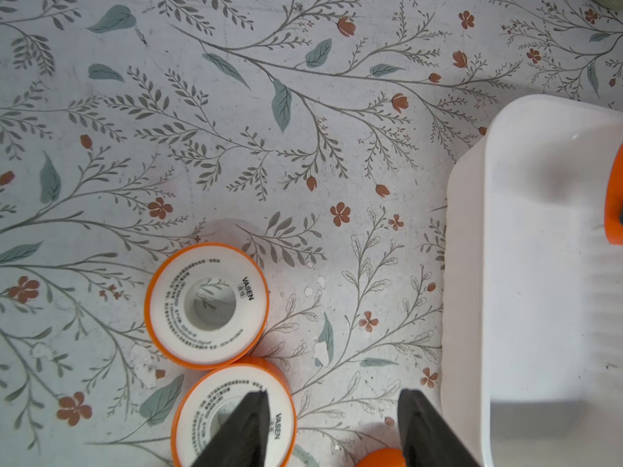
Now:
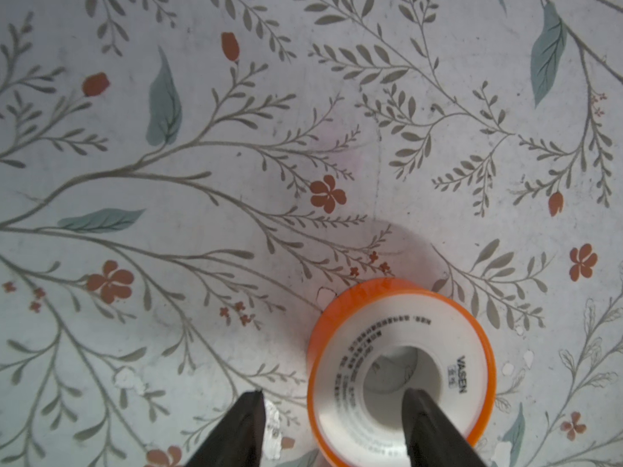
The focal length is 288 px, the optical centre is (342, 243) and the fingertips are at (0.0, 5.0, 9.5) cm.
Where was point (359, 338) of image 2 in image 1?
[175, 279]
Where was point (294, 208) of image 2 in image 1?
[139, 221]
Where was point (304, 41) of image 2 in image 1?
[130, 129]
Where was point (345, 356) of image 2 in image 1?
[168, 291]
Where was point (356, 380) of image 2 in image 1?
[178, 304]
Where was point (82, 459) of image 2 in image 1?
[12, 414]
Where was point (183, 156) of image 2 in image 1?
[64, 206]
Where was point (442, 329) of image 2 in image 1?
[228, 263]
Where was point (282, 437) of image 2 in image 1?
[155, 370]
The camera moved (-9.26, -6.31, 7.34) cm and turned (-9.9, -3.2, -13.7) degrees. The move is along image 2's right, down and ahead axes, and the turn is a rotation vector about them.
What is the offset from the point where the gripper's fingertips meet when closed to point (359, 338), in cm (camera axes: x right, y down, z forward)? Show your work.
Match in image 1: (175, 279)
Lens distortion: small
Corrected for the turn = (175, 279) rotated by (9.9, 3.2, 13.7) degrees = (197, 192)
Disparity in x = 197 − 359 = -162 px
Pixels from centre = 197 − 342 = -145 px
Depth = (focal length × move right − pixels from centre × move ahead) ÷ disparity = (288 × (-9.26) − (-145) × 7.34) ÷ (-162) = (-2666.88 − (-1064.3)) ÷ (-162) = -1602.58 ÷ (-162) = 9.9 cm
Right of the camera ≈ 0.6 cm
Down from the camera ≈ 3.1 cm
Offset = (right, down, depth) − fingertips = (0.6, 3.1, 9.9) − (0.0, 5.0, 9.5) = (0.6, -1.9, 0.4) cm
Between the fingers? maybe
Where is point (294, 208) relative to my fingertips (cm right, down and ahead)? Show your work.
Match in image 1: (139, 221)
Lens distortion: small
Corrected for the turn = (139, 221) rotated by (9.9, 3.2, 13.7) degrees = (171, 125)
Disparity in x = 171 − 294 = -123 px
Pixels from centre = 171 − 342 = -171 px
Depth = (focal length × move right − pixels from centre × move ahead) ÷ disparity = (288 × (-9.26) − (-171) × 7.34) ÷ (-123) = (-2666.88 − (-1255.14)) ÷ (-123) = -1411.74 ÷ (-123) = 11.5 cm
Right of the camera = (x − centre x) × depth ÷ focal length = (294 − 342) × 11.5 ÷ 288 = -1.9 cm
Down from the camera = (y − centre y) × depth ÷ focal length = (208 − 243) × 11.5 ÷ 288 = -1.4 cm
Offset = (right, down, depth) − fingertips = (-1.9, -1.4, 11.5) − (0.0, 5.0, 9.5) = (-1.9, -6.4, 2.0) cm
Between the fingers? no
